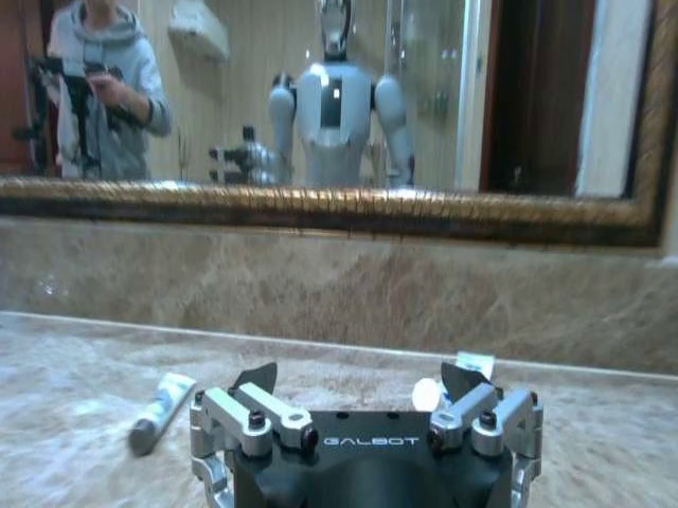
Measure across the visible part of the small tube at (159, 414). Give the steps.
Actual size ≈ 2.7 cm
Edge pixels: (147, 406), (170, 421)
Size in pixels = √((170 - 147)² + (421 - 406)²) = 27 px
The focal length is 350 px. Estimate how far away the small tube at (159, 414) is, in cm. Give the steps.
Distance = focal length × actual size / size in pixels = 350 × 2.7 / 27 = 35.0 cm
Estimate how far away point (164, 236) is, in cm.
54.1
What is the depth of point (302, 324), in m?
0.530
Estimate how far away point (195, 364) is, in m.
0.466
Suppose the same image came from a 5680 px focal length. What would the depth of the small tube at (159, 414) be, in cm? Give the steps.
Distance = focal length × actual size / size in pixels = 5680 × 2.7 / 27 = 568.0 cm
